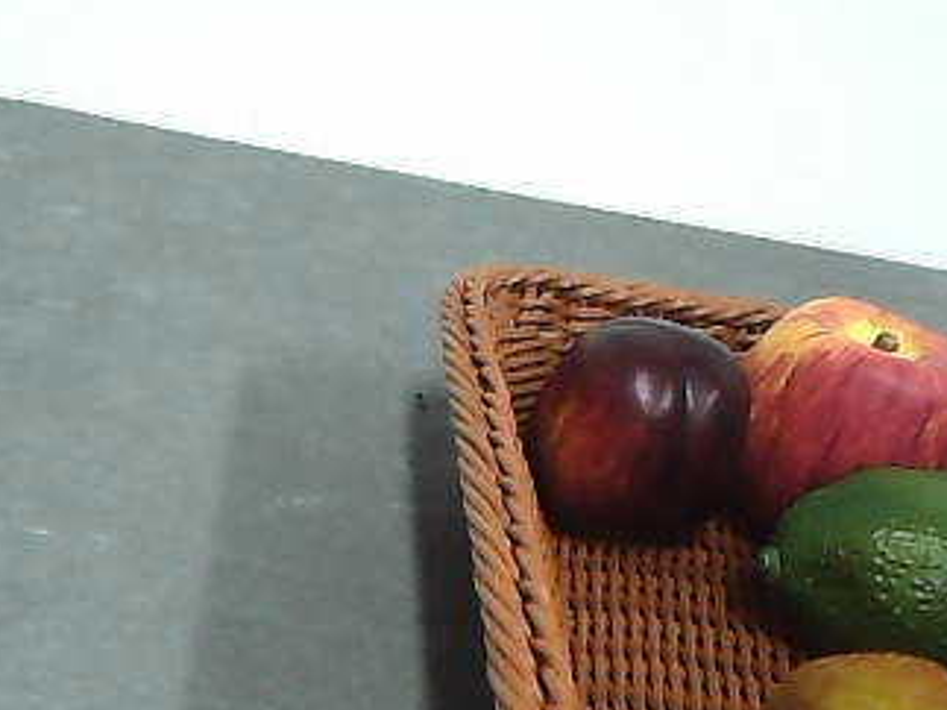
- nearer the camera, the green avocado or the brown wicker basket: The brown wicker basket.
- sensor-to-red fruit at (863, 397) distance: 0.380m.
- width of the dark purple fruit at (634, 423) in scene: 0.060m.
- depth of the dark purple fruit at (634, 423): 0.372m.
